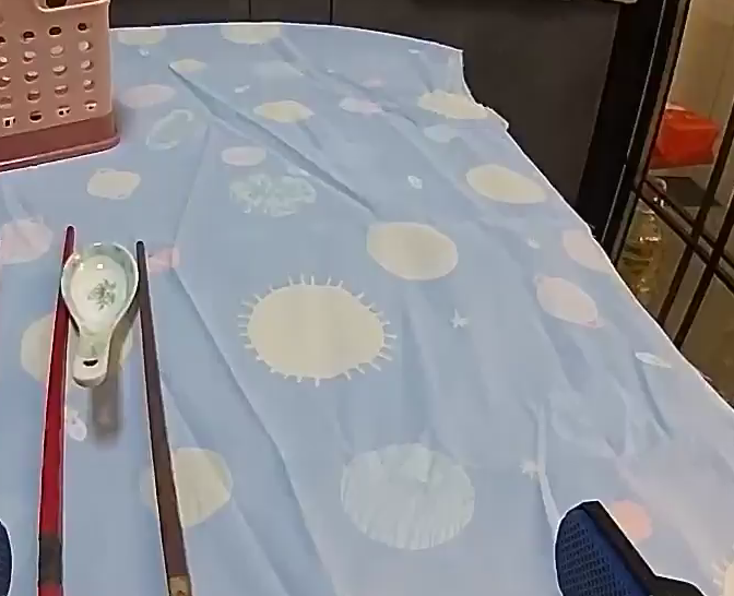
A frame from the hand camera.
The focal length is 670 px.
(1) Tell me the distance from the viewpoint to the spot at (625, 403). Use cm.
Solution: 29.2
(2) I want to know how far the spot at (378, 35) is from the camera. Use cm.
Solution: 67.3
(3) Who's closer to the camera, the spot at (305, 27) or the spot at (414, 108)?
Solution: spot at (414, 108)
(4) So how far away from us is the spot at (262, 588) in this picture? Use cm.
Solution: 20.1
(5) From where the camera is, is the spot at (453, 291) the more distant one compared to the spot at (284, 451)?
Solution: yes
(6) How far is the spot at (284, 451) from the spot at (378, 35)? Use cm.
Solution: 54.1
